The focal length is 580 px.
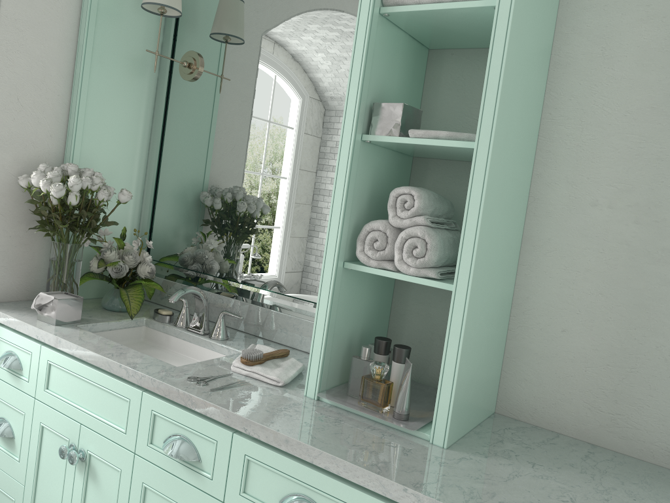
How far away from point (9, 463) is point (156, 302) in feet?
3.01

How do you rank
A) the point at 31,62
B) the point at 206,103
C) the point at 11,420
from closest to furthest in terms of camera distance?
the point at 11,420
the point at 31,62
the point at 206,103

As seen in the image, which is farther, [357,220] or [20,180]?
[20,180]

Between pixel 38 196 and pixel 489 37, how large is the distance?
6.20ft

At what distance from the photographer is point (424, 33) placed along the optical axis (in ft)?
6.53

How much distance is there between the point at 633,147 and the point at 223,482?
62.9 inches

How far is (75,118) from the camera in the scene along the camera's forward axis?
263cm

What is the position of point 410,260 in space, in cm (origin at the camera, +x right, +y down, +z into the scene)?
(23, 10, 174)

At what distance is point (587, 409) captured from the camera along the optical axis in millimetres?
1838

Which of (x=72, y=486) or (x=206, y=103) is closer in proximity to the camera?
(x=72, y=486)

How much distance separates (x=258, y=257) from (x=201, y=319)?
0.36 metres

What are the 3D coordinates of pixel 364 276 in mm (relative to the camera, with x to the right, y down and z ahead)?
(103, 170, 2015)

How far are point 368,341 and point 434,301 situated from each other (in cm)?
29

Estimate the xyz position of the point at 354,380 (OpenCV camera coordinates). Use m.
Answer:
(0.17, 1.30, 4.92)

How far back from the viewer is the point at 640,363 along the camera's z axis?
1.76 m

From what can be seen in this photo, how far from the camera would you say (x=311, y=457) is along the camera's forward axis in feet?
5.00

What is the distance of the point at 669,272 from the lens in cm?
173

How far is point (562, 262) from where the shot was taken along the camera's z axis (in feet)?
6.21

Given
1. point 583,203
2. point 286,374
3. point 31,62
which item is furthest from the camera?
point 31,62

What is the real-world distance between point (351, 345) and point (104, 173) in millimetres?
1561

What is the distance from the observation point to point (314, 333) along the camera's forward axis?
1883mm

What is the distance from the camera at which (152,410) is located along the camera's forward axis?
73.9 inches
